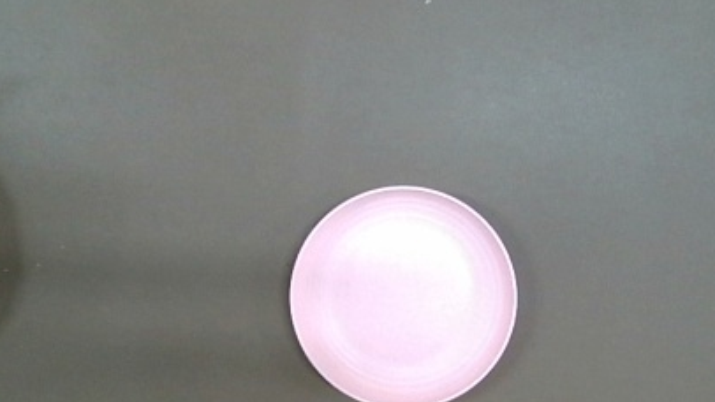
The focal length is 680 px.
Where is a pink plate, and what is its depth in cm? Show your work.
Position in the image: (402, 275)
Opposite edges: (291, 297), (516, 297)
Apparent size = 516 - 291 = 225 px
Actual size ≈ 19.6 cm
Depth = focal length · actual size / apparent size = 680 · 19.6 / 225 = 59.2 cm
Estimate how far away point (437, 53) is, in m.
0.588
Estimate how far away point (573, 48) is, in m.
0.583
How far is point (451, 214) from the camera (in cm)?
58.6
